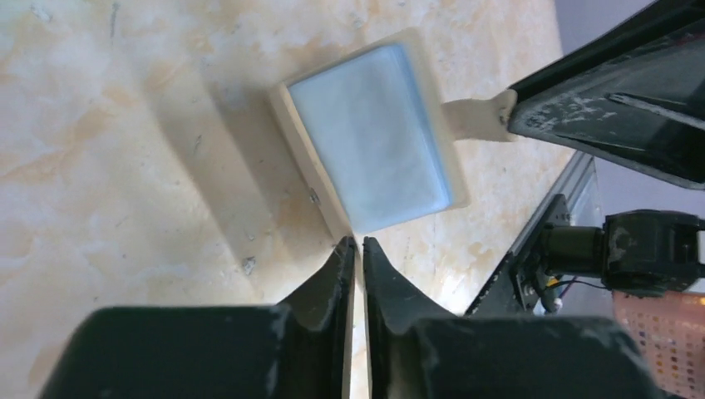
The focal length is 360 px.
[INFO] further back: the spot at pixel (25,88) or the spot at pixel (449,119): the spot at pixel (449,119)
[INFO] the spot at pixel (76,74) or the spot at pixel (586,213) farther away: the spot at pixel (586,213)
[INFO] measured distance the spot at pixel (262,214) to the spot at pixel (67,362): 15.9 cm
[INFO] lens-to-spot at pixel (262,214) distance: 18.8 cm
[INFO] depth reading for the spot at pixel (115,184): 14.2 cm
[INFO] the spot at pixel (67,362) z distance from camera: 3.1 cm
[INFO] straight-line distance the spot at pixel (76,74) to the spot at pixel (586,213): 72.1 cm
